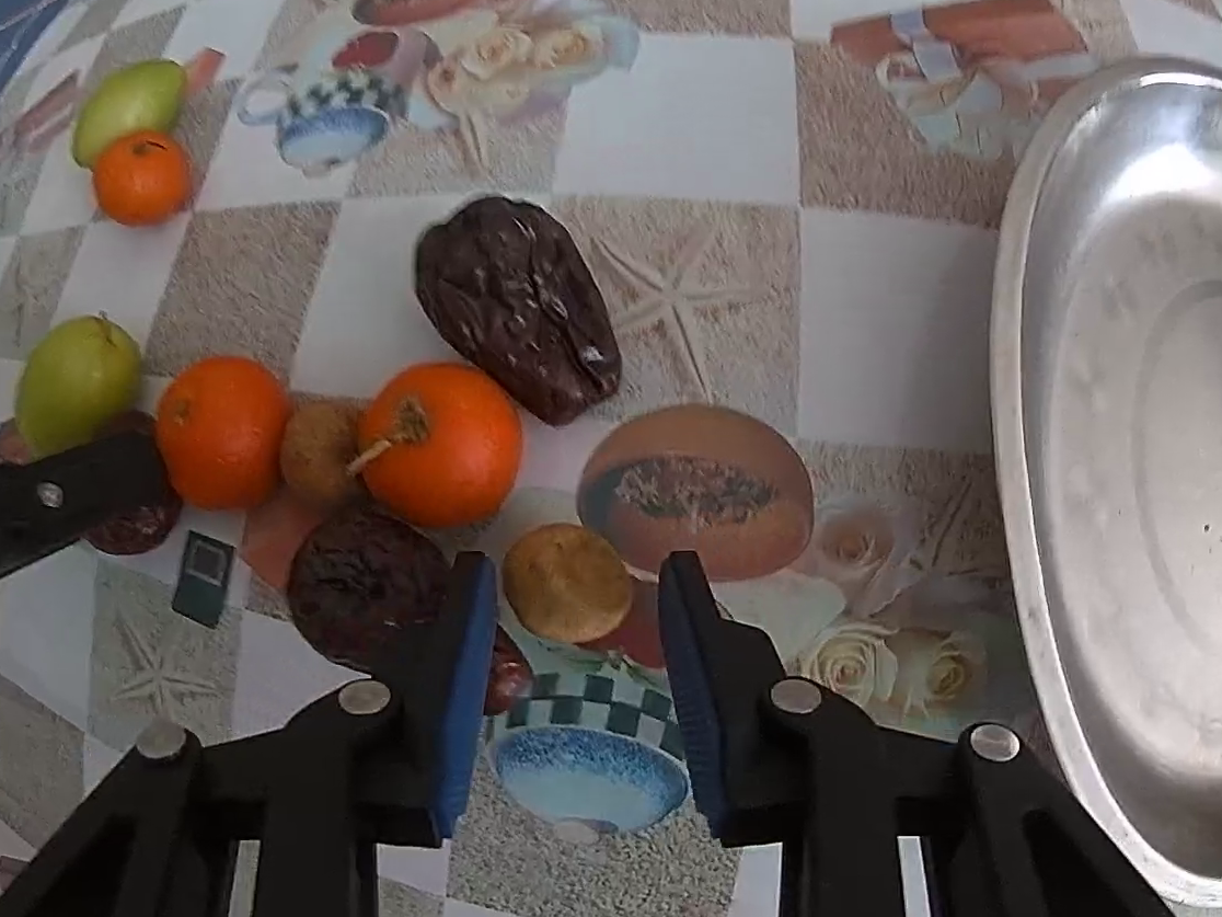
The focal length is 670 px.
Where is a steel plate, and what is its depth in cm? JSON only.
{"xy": [1134, 465], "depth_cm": 12.3}
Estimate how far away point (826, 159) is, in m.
0.160
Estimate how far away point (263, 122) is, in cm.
20.5
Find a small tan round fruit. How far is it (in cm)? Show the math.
Pixel: (569, 587)
Edge pixels: (567, 524), (567, 642)
Apparent size = 642 - 524 = 118 px
Real size ≈ 2.3 cm
Distance from the camera = focal length · real size / apparent size = 670 · 2.3 / 118 = 13.1 cm
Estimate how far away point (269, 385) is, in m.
0.152
